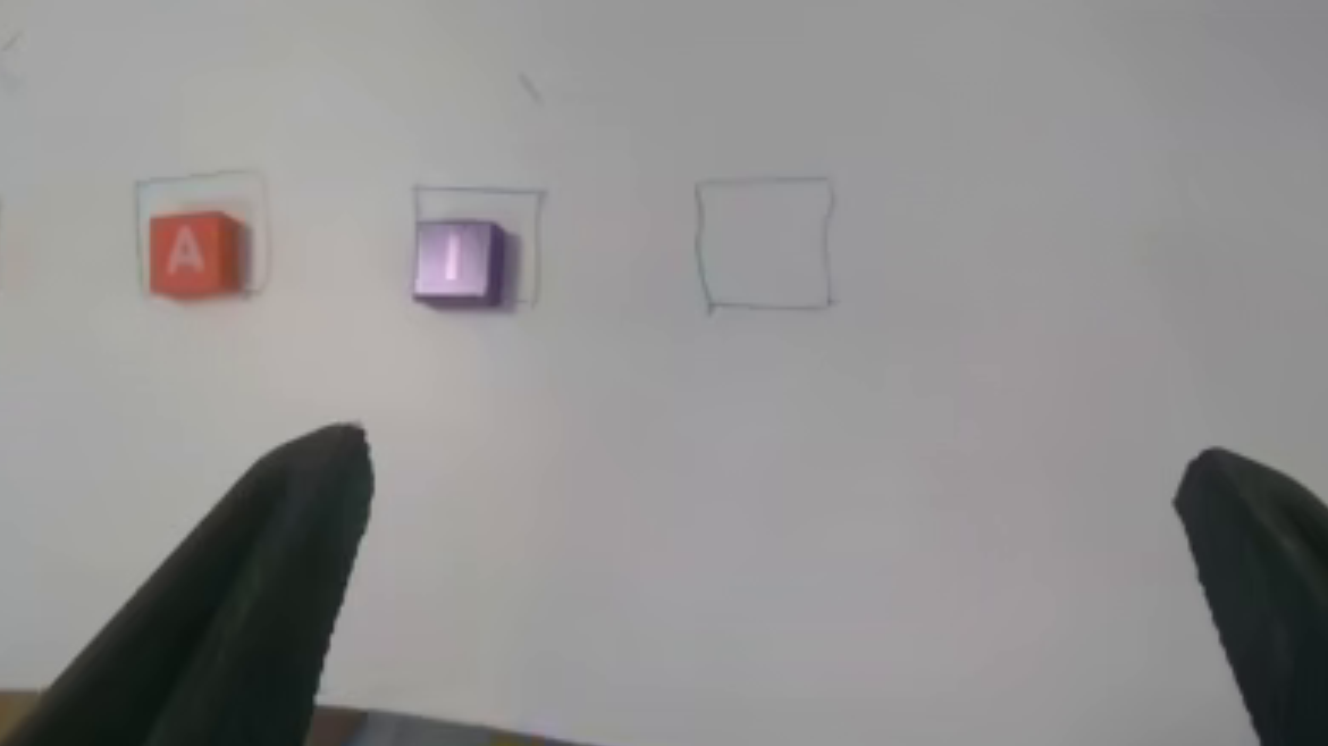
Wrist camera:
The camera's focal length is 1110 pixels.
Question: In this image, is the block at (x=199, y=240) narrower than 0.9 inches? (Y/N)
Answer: N

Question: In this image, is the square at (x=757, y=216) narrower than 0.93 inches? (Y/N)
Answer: N

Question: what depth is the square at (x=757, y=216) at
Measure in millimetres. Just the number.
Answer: 404

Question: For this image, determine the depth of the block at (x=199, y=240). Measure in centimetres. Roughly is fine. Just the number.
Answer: 43

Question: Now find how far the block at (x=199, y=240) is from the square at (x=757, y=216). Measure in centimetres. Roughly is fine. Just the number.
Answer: 22

